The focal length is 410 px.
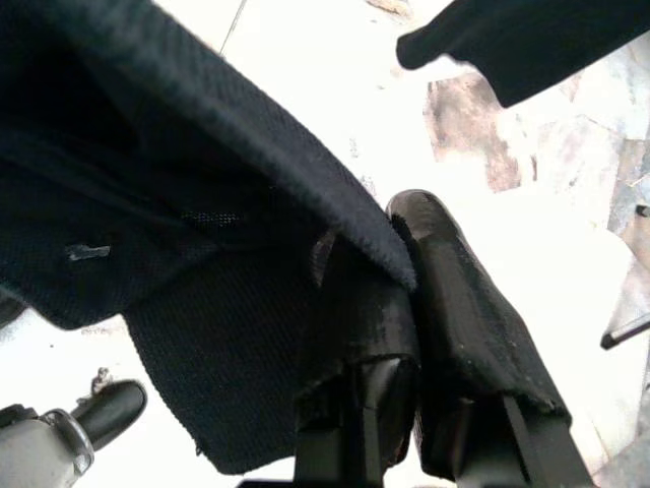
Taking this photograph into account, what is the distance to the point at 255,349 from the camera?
93mm

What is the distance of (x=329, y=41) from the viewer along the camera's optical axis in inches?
36.16

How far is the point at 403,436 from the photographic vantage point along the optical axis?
62 mm

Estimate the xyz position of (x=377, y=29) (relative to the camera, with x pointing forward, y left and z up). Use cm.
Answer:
(97.8, -13.0, 50.0)

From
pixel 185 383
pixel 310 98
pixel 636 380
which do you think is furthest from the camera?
pixel 636 380

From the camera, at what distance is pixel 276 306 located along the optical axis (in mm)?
95

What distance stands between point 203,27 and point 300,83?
0.216 metres

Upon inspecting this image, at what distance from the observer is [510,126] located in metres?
1.066

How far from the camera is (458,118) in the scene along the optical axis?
100.5cm

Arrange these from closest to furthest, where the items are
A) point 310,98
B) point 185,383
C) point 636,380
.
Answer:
point 185,383
point 310,98
point 636,380

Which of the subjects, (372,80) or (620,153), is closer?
(372,80)

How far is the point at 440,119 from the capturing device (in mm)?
982

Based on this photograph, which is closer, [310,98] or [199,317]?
[199,317]

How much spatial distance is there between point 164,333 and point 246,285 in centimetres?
2.3

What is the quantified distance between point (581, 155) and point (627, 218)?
0.726 ft

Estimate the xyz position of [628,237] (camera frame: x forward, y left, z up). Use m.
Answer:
(1.135, -0.847, 0.007)

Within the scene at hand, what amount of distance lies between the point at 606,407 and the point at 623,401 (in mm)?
57

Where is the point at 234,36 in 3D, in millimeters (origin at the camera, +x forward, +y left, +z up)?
(835, 180, 413)

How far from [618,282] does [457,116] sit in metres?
0.617

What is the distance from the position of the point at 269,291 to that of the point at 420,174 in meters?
0.872

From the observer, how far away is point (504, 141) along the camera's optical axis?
1045 millimetres

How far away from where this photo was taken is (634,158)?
1.227m
